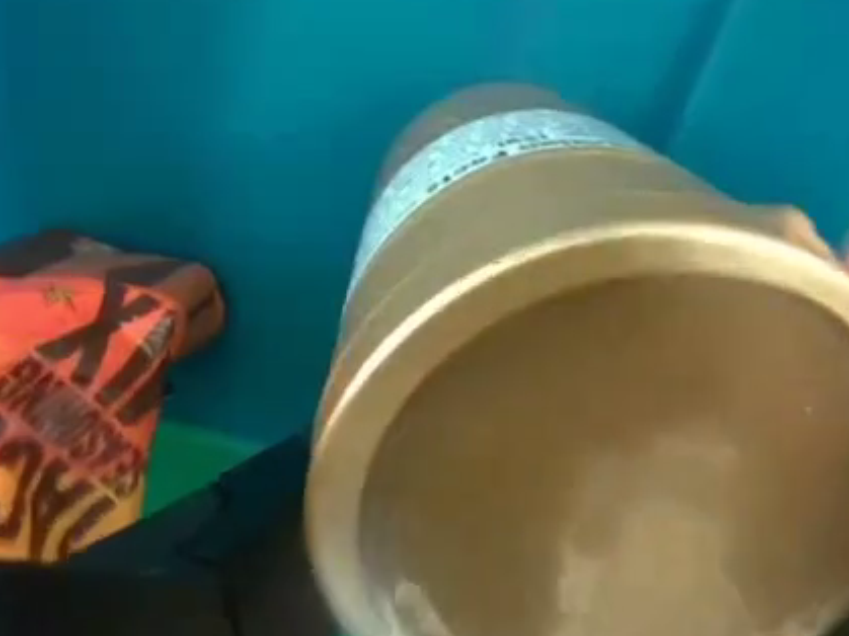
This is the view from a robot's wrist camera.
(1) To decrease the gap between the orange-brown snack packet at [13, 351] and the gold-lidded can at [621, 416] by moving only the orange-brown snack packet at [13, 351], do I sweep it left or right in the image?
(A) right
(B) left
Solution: (A)
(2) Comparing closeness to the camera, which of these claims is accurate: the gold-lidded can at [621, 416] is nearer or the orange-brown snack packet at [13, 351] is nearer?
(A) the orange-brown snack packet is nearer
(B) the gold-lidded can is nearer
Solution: (B)
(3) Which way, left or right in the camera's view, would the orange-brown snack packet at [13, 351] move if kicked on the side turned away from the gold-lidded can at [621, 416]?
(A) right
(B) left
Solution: (A)
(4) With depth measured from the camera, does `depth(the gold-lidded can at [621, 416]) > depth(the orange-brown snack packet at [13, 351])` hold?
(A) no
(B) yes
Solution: (A)
